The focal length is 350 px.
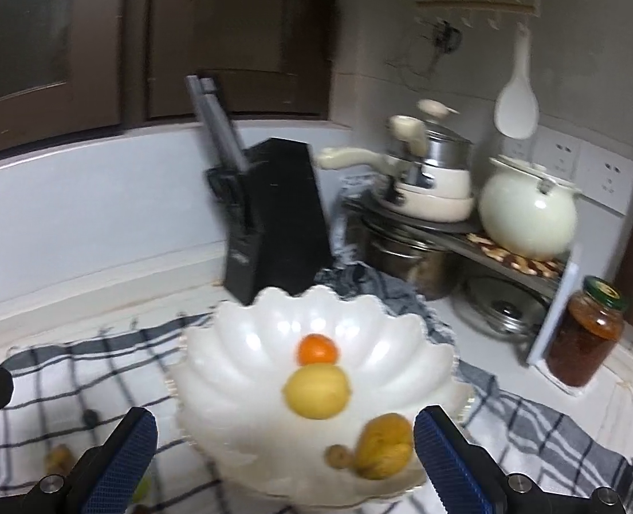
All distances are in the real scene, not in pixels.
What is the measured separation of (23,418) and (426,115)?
0.697 metres

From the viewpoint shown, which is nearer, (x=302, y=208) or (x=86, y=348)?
(x=86, y=348)

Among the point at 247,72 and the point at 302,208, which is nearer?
the point at 302,208

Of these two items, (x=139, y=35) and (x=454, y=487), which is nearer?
(x=454, y=487)

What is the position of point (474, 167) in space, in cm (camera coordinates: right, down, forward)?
(30.5, -18.0, 62.5)

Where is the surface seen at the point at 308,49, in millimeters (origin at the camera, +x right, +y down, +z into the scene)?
(-6, -402, 596)

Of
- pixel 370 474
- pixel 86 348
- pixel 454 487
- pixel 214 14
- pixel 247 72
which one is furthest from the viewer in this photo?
pixel 247 72

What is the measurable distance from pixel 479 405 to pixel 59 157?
0.601 m

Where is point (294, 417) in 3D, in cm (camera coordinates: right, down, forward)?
(-2.0, 15.7, 32.1)

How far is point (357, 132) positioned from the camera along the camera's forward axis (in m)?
0.655

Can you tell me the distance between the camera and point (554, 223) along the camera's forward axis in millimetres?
413

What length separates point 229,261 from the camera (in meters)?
0.528

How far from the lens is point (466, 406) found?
28.1 cm

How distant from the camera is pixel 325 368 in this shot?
12.55 inches

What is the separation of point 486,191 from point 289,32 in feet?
1.445

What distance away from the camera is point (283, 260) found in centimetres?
50.1

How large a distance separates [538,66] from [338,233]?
494mm

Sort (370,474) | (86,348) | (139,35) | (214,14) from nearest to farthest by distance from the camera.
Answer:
(370,474) < (86,348) < (139,35) < (214,14)

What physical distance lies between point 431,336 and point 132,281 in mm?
438

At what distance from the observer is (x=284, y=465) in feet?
0.889

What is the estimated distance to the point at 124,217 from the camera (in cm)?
44.7

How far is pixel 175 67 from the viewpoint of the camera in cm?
46.4

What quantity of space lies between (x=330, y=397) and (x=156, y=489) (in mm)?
180
